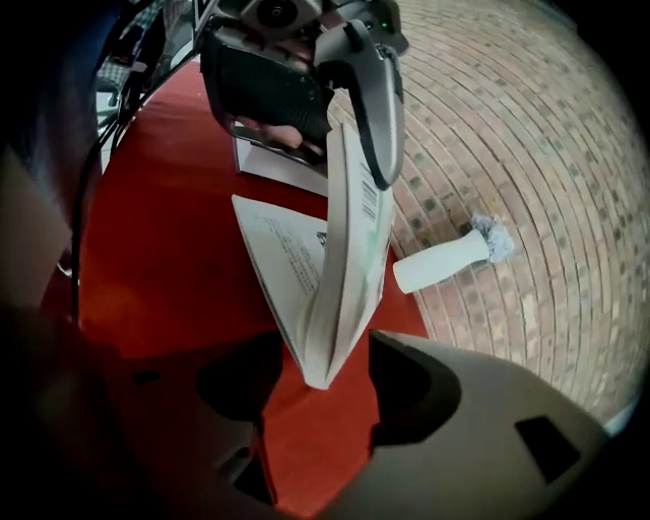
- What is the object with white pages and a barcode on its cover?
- A paperback book
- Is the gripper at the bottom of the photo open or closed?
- Partly open
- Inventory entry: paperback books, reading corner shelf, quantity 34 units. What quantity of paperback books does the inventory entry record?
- The inventory entry records 34 units of paperback books.
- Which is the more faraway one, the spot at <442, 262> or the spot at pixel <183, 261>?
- the spot at <442, 262>
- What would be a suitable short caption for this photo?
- Gripper near a book on a red surface
